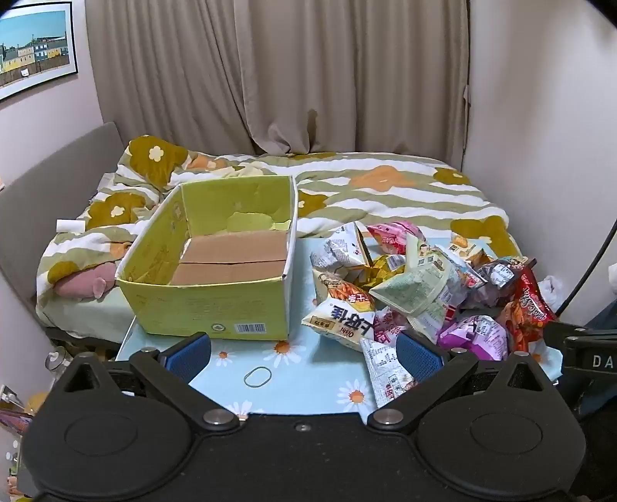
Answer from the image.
[INFO] camera proximity the spot at 457,278 vs the spot at 223,43: spot at 457,278
[INFO] the spot at 314,52 distance from lens (centimeters): 114.4
[INFO] depth to the spot at 293,30 (centimeters): 108.1
[INFO] measured depth of the spot at 413,198 (centimeters): 107.3
[INFO] estimated depth of the spot at 321,174 (centimeters): 124.9
[INFO] the spot at 283,53 camera range (centimeters): 115.9
